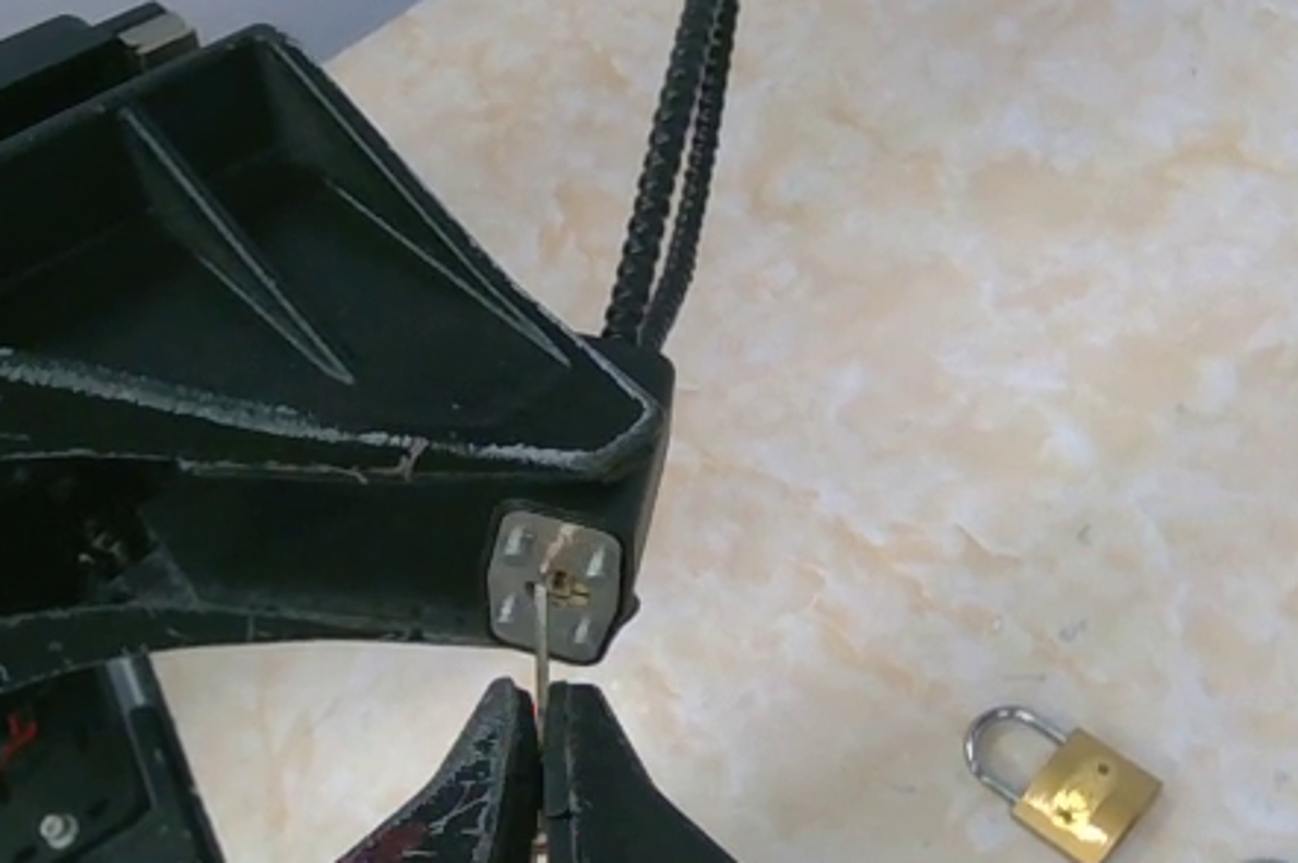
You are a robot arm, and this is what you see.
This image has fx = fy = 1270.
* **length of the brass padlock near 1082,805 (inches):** 2
